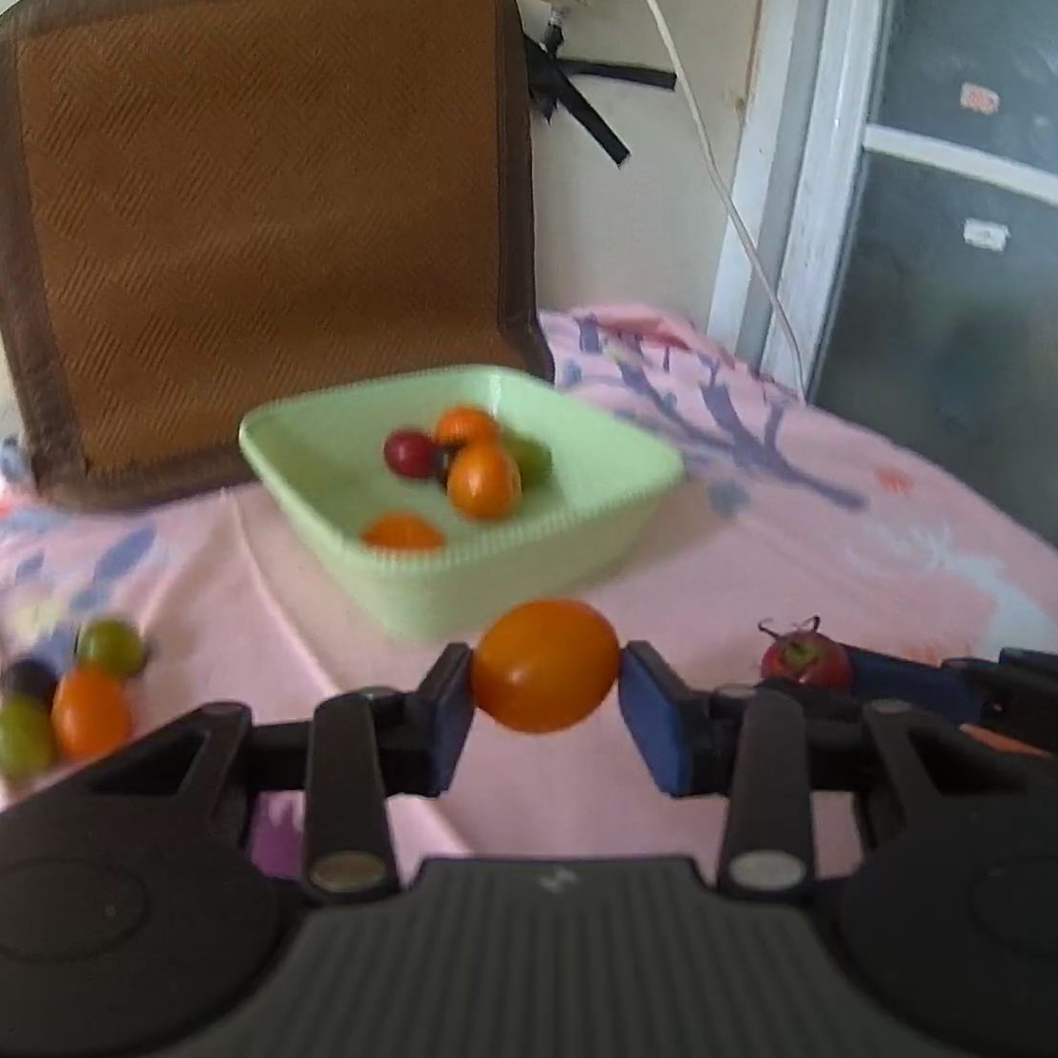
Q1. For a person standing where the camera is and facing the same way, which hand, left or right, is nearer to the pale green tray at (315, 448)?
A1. Left

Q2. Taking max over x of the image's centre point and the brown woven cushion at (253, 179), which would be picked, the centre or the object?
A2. The centre

